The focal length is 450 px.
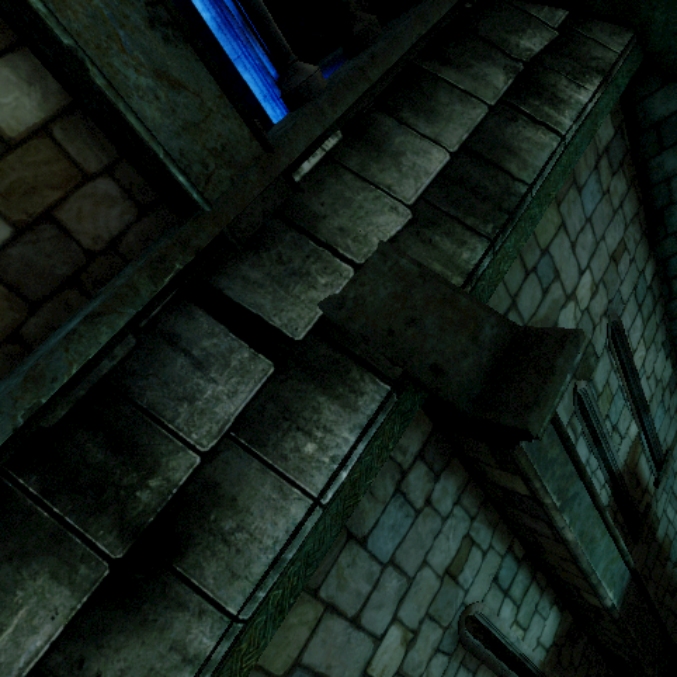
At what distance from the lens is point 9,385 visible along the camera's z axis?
7.13 feet

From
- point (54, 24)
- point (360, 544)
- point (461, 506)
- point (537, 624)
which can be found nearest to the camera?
point (54, 24)

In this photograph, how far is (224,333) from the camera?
2.57 metres

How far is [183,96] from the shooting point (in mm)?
2553

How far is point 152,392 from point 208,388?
0.29 meters

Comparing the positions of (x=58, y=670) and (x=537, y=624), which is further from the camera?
(x=537, y=624)

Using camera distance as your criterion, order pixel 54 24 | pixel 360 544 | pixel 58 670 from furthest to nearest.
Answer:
1. pixel 360 544
2. pixel 54 24
3. pixel 58 670

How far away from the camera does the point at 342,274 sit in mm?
2806

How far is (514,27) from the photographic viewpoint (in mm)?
4007

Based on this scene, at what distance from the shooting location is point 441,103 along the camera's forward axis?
3.52 metres

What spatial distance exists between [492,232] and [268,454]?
208 centimetres

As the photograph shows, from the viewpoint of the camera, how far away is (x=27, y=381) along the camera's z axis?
2153 millimetres

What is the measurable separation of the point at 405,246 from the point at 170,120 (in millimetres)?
1551

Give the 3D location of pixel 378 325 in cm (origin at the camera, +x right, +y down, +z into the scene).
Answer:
(24, -7, 270)

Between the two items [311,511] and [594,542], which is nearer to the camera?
[311,511]

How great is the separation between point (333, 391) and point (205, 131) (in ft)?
5.46

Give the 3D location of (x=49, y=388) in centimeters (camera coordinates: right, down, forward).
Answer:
(-142, 25, 221)

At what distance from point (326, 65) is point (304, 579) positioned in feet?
18.1

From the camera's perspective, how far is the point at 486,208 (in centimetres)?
318

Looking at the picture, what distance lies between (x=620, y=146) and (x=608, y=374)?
2397 mm

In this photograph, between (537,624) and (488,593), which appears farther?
(537,624)

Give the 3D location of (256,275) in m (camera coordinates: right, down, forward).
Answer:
(-0.50, -0.37, 2.75)

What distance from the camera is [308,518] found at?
2250mm
